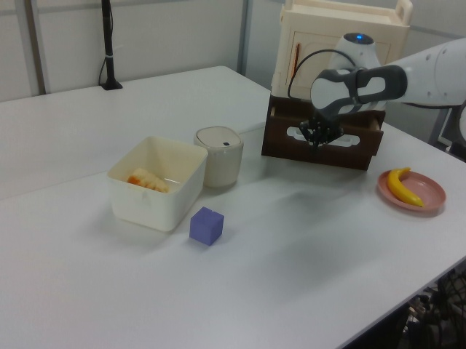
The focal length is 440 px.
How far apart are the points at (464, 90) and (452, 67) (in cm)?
4.1
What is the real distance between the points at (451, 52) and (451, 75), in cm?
3.8
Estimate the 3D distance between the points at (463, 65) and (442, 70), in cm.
3.9
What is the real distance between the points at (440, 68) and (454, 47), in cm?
3.7
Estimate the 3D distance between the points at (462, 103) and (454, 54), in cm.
8.4
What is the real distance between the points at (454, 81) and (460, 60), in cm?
3.2
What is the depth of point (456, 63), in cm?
69.9
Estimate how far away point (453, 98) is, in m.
0.731
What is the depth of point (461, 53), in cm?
69.5
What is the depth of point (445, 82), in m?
0.721
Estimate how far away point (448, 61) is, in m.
0.713
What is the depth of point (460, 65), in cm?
69.1
